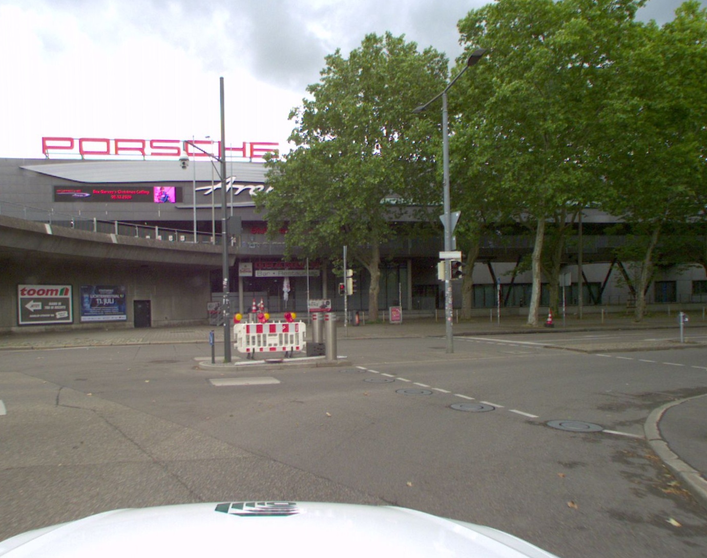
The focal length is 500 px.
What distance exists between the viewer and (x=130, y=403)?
7.64 metres

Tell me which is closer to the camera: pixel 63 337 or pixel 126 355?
pixel 126 355

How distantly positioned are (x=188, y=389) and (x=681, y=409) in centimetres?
805

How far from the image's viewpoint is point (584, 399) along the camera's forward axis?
9.40 meters

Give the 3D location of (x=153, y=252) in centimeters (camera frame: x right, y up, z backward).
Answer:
(-1395, 187, -3270)

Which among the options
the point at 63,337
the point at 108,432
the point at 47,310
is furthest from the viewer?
the point at 47,310

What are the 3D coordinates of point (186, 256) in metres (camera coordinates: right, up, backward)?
(-12.39, 1.69, -34.99)

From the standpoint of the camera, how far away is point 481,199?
2987cm

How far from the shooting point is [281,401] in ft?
27.6

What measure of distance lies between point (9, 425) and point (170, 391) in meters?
3.27

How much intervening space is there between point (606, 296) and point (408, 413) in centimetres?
6452

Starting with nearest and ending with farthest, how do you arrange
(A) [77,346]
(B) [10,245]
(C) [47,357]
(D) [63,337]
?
(C) [47,357] < (A) [77,346] < (B) [10,245] < (D) [63,337]

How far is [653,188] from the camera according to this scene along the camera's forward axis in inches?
1103

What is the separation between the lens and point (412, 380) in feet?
36.3

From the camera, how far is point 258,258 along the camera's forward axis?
41.8 meters

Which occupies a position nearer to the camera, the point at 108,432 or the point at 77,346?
the point at 108,432

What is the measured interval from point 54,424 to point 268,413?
10.1ft

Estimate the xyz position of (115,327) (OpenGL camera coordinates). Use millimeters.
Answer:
(-17720, -3541, -34051)

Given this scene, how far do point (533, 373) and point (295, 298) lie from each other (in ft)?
110

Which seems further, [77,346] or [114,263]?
[114,263]

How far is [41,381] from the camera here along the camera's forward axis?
997 centimetres

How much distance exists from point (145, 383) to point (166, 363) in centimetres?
402

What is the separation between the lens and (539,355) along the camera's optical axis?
16.2 m
